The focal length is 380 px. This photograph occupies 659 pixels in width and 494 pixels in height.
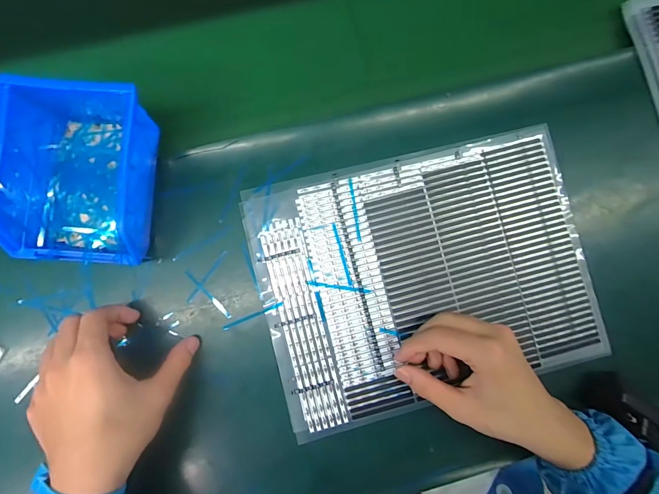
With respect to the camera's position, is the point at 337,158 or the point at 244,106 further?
the point at 244,106

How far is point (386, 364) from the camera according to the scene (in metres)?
0.353

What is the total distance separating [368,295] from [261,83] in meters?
0.254

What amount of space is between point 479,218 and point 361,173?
4.81 inches

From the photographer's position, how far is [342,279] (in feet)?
1.174

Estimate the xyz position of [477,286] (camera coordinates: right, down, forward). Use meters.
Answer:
(0.142, 0.038, 0.363)

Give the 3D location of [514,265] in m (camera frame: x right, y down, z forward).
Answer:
(0.178, 0.017, 0.365)

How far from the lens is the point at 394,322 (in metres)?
0.356

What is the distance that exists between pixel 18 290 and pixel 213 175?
208 millimetres

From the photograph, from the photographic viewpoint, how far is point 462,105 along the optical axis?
1.230 feet

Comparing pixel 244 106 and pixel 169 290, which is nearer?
pixel 169 290

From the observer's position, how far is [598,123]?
37.9 cm

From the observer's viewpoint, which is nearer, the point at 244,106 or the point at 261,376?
the point at 261,376

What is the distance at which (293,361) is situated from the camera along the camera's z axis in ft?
1.151

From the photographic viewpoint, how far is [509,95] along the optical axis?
0.372 metres

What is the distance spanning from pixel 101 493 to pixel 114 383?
0.070m

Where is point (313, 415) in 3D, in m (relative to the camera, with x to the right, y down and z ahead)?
(-0.015, 0.155, 0.348)

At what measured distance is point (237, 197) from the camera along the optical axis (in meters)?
0.363

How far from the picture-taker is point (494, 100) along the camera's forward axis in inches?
14.72

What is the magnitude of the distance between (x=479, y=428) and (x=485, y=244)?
163 millimetres

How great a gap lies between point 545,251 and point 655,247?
10.8 centimetres
